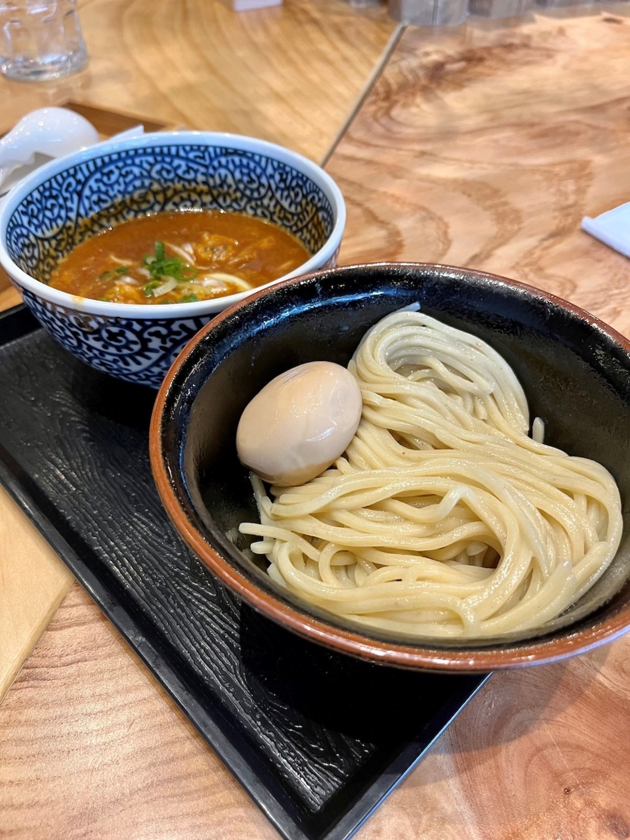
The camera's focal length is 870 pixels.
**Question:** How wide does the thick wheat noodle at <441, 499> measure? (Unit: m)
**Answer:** 0.144 m

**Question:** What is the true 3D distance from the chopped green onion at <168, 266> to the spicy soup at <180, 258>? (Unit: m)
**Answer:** 0.014 m

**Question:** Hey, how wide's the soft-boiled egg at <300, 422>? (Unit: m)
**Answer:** 0.040 m

